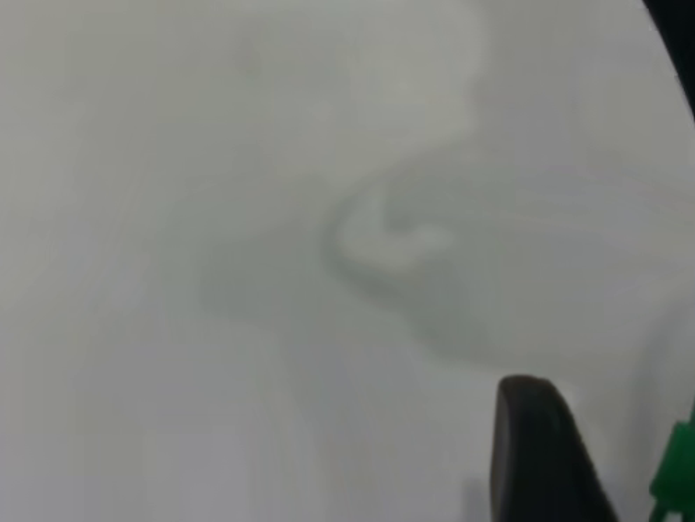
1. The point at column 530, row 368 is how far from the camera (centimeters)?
29 cm.
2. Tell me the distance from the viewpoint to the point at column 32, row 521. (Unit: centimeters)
29 cm.
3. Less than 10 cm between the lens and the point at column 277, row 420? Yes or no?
No.
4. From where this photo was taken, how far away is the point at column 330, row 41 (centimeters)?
35 cm.
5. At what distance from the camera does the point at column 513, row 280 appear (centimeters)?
30 cm.
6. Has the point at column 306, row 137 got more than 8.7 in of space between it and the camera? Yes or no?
Yes.
